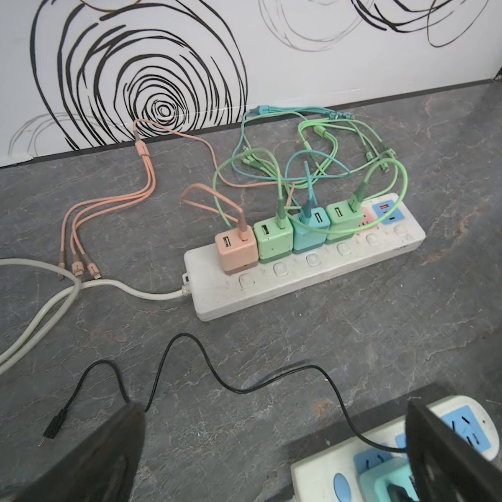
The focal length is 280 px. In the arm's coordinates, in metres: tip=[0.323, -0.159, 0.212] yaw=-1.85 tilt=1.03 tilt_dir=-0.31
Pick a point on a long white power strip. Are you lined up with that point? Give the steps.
Long white power strip: pixel (223, 293)
Going straight down, the gripper lands at: (262, 437)
Gap right in the image ≈ -0.044 m
Gap up in the image ≈ 0.126 m
Image right, in the arm's axes = (cos(yaw), sin(yaw)) = (cos(-1.85), sin(-1.85)) = (-0.276, -0.961)
Image up, in the arm's axes = (-sin(yaw), cos(yaw)) = (0.961, -0.276)
Move = gap right × image right + gap up × image up = -0.044 × (-0.276, -0.961) + 0.126 × (0.961, -0.276) = (0.133, 0.008) m
New position = tip + move = (0.323, -0.159) + (0.133, 0.008) = (0.456, -0.151) m
Distance to move = √(0.133² + 0.008²) = 0.133 m
Lined up (within 0.02 m)? 0.133 ≥ 0.02, so no
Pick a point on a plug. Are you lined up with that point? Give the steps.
Plug: pixel (237, 248)
Going straight down, the gripper lands at: (262, 437)
Gap right in the image ≈ -0.029 m
Gap up in the image ≈ 0.152 m
Image right, in the arm's axes = (cos(yaw), sin(yaw)) = (cos(-1.85), sin(-1.85)) = (-0.276, -0.961)
Image up, in the arm's axes = (-sin(yaw), cos(yaw)) = (0.961, -0.276)
Move = gap right × image right + gap up × image up = -0.029 × (-0.276, -0.961) + 0.152 × (0.961, -0.276) = (0.154, -0.014) m
New position = tip + move = (0.323, -0.159) + (0.154, -0.014) = (0.477, -0.173) m
Distance to move = √(0.154² + (-0.014)²) = 0.155 m
Lined up (within 0.02 m)? 0.155 ≥ 0.02, so no
